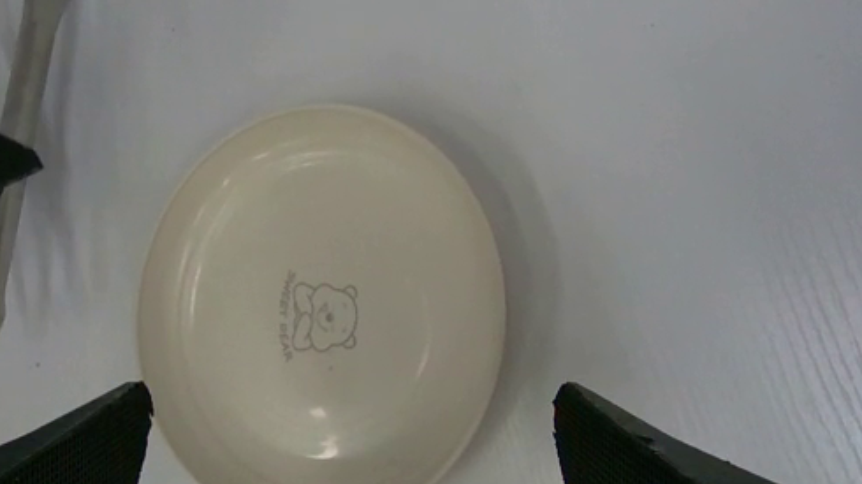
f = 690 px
* **viewer distance to the plate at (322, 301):** 335 millimetres
* **side shift to align with the plate:** Left by 16 millimetres
